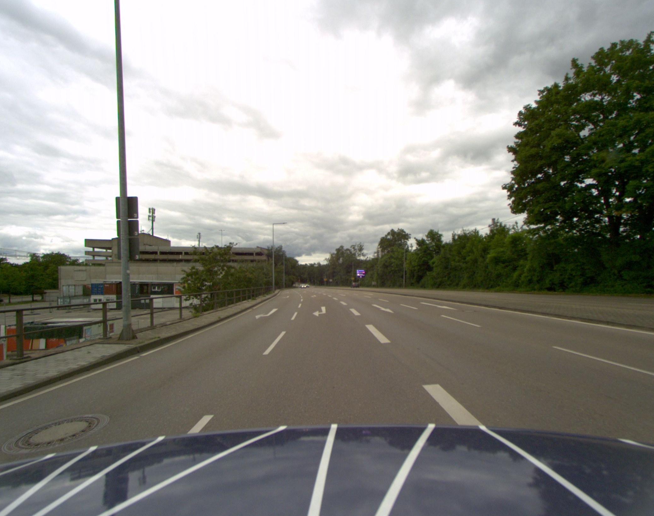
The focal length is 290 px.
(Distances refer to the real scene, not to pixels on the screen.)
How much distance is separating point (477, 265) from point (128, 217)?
110 feet

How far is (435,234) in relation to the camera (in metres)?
47.3

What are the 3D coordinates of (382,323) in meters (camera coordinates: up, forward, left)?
(-2.72, 11.59, -2.31)

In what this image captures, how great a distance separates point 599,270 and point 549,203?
7.25 metres

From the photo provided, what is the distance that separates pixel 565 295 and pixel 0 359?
38934mm

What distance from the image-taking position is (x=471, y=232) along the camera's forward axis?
37006mm

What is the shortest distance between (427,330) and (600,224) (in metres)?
17.7

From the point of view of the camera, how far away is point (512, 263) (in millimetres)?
28427

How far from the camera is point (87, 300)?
70.8 metres

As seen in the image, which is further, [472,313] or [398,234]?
[398,234]

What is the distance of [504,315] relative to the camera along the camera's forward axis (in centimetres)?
1271

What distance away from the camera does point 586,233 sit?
21.3 meters

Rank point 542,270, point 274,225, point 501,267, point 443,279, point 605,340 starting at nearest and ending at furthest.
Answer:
point 605,340 → point 542,270 → point 501,267 → point 443,279 → point 274,225

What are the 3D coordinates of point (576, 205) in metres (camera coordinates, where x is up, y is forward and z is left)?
(3.10, 16.99, -14.82)

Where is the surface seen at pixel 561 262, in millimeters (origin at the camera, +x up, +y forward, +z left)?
(-412, 24075, -20072)

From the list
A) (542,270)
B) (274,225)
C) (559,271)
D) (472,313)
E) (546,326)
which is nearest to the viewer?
(546,326)

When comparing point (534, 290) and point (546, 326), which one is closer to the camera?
point (546, 326)

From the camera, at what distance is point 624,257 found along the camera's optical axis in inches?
724

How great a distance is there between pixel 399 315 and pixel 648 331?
8454mm

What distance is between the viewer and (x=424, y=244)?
47.5 metres

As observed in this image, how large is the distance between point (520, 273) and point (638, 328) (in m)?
20.2

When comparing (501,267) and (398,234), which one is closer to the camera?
(501,267)

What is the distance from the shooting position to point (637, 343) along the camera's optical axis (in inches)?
272
